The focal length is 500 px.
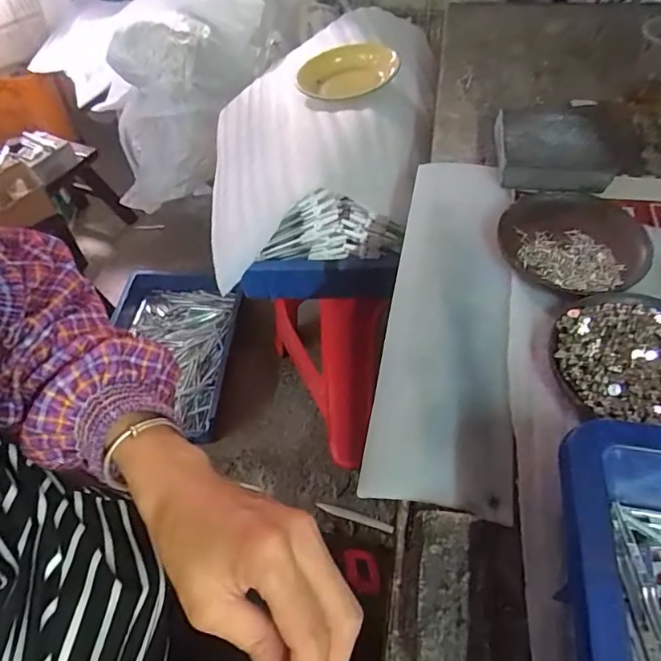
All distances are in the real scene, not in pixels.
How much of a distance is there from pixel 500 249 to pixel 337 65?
42.0 cm

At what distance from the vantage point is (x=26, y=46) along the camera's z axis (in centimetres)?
141.4

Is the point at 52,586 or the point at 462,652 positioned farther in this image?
the point at 52,586

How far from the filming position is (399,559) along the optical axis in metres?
0.286

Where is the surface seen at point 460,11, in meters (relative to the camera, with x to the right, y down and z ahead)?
(0.197, -0.481, 0.753)

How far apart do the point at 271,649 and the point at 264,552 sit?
55mm

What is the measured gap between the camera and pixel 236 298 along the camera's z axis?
3.895 ft

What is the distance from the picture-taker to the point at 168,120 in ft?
3.337

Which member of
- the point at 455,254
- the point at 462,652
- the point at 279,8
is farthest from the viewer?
the point at 279,8

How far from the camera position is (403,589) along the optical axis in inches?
10.89

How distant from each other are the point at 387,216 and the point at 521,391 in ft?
0.892

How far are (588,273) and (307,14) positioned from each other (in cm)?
90.6

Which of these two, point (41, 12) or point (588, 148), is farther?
point (41, 12)

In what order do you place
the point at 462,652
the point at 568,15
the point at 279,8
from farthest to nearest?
the point at 279,8
the point at 568,15
the point at 462,652

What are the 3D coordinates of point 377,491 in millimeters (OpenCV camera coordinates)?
(30, 101, 315)

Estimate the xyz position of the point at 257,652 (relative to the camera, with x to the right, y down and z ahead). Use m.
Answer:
(-0.035, 0.153, 0.237)

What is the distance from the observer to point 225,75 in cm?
91.1

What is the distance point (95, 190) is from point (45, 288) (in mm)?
1147

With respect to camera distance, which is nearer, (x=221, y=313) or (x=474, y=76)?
(x=474, y=76)

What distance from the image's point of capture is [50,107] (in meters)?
1.478

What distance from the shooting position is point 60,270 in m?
0.340

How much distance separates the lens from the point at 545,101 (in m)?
0.592

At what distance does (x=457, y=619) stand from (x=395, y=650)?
38 mm
